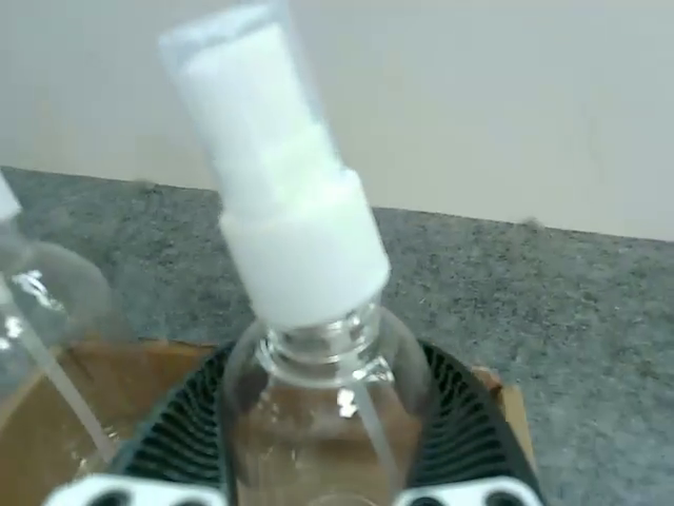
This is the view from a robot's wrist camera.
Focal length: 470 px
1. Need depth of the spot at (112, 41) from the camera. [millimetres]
Estimated at 270 millimetres.
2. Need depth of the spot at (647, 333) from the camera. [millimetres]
Estimated at 214 millimetres.
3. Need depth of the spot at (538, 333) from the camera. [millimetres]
Estimated at 216 millimetres.
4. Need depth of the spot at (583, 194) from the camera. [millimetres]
Estimated at 257 millimetres.
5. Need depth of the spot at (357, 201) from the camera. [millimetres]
Estimated at 75 millimetres.
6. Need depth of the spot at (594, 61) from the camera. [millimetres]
Estimated at 215 millimetres.
